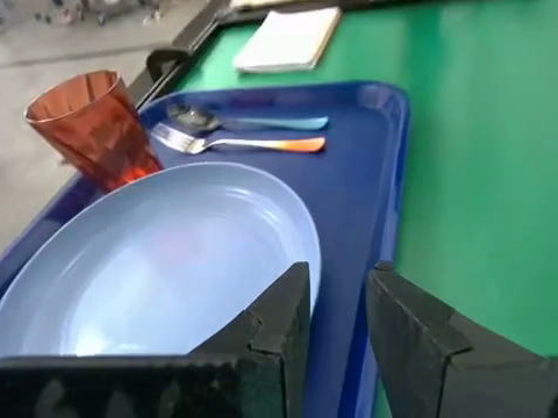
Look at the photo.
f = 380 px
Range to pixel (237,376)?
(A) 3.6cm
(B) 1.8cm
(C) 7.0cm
A
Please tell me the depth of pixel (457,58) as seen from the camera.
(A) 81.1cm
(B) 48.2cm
B
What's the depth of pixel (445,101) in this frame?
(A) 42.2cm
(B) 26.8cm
A
